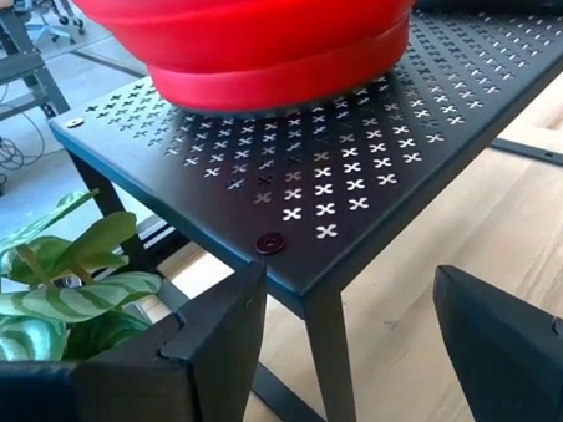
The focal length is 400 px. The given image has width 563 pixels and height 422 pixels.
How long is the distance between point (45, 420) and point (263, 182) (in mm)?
129

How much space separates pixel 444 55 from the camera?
22.5 cm

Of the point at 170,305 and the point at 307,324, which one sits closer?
the point at 307,324

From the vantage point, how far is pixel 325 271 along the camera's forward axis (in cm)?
12.0

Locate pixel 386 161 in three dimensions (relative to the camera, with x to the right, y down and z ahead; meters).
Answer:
(0.041, -0.019, 0.155)

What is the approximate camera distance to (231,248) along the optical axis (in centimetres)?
13.6

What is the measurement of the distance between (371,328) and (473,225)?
0.122 m

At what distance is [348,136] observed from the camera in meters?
0.176

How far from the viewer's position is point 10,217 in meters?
2.088

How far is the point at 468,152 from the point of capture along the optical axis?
15.6cm

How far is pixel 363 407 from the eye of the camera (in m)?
0.218

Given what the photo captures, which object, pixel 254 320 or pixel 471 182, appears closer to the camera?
pixel 254 320

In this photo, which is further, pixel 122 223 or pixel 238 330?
pixel 122 223

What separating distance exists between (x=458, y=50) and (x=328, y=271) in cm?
17.7

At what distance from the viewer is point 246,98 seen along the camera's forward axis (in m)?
0.186

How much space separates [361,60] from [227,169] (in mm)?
80

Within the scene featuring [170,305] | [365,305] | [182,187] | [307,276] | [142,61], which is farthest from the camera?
[170,305]

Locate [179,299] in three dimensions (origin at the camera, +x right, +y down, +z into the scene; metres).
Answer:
(-0.077, 0.067, 0.313)

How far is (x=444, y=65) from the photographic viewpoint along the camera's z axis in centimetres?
21.4

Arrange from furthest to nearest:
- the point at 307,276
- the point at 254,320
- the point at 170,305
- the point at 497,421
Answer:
the point at 170,305, the point at 307,276, the point at 254,320, the point at 497,421

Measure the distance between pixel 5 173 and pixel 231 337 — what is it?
2903mm

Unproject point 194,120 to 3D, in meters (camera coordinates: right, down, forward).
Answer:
(-0.046, -0.049, 0.224)

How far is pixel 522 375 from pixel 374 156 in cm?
10.8
